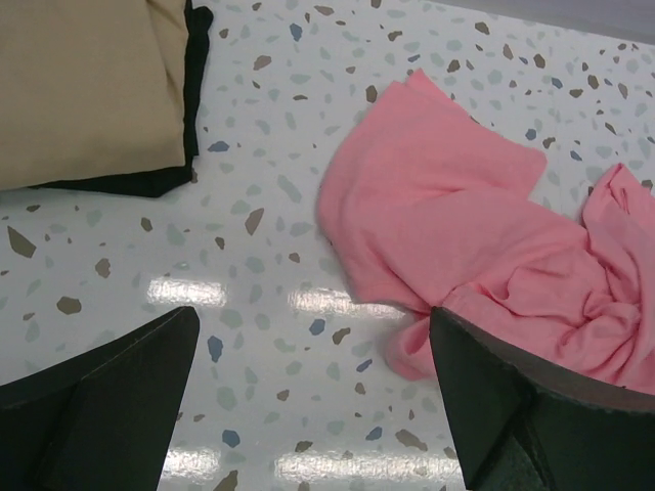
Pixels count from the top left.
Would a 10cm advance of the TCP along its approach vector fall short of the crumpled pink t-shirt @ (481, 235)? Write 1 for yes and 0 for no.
1
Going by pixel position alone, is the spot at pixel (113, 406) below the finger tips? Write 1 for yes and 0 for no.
1
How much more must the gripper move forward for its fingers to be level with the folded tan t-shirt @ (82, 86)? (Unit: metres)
0.217
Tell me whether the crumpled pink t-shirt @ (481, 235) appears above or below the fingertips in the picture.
above
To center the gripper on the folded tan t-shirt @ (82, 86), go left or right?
left
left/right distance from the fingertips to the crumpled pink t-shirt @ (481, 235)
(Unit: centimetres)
15.1 to the right
